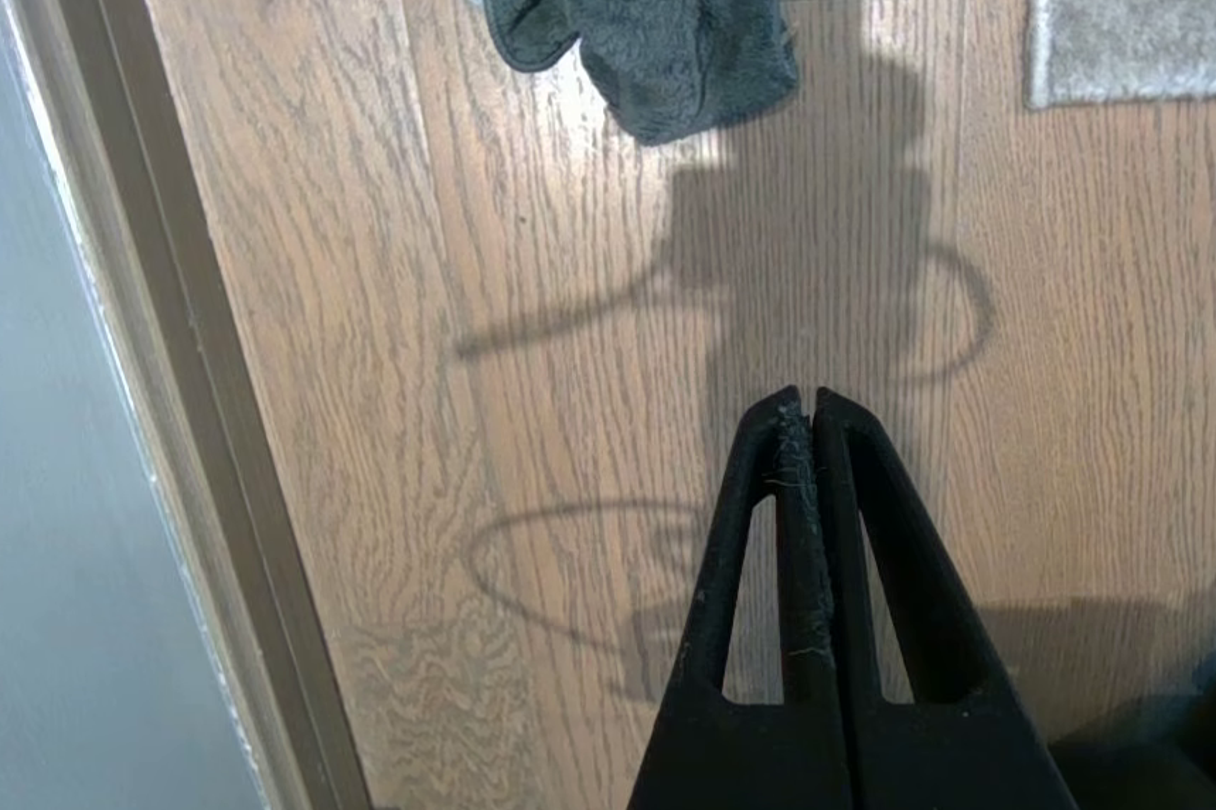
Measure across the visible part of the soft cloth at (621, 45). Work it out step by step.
Real size ≈ 12.9 cm
Endpoints: (496, 45), (790, 45)
Apparent size = 790 - 496 = 294 px
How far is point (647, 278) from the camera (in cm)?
46.8
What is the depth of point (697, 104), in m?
0.403
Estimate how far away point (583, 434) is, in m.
0.504
